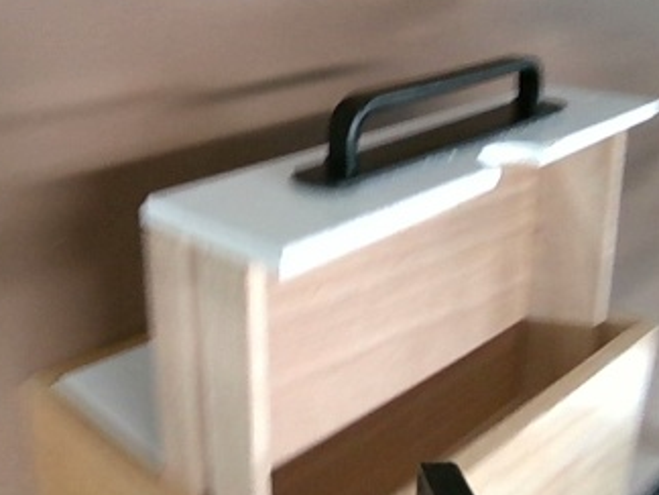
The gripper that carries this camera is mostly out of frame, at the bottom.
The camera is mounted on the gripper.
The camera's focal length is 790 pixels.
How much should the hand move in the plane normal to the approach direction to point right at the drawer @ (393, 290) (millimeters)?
The gripper should go 109 mm to the right and 37 mm down.

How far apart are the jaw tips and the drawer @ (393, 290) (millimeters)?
Something like 349 mm.

